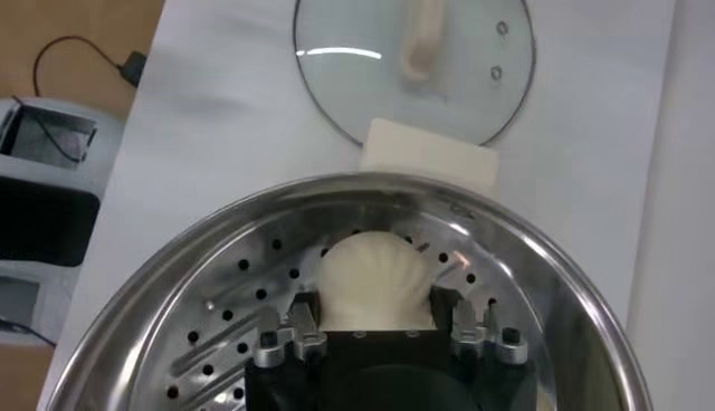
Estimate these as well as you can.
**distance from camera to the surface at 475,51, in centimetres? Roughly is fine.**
About 43 cm.

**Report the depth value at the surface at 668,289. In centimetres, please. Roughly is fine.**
About 39 cm.

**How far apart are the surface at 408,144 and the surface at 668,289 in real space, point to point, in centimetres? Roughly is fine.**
About 37 cm.

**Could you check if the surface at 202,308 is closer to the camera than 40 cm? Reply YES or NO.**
YES.

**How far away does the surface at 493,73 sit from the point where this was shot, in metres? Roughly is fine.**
About 0.43 m.

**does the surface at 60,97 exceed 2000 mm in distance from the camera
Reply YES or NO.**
NO.

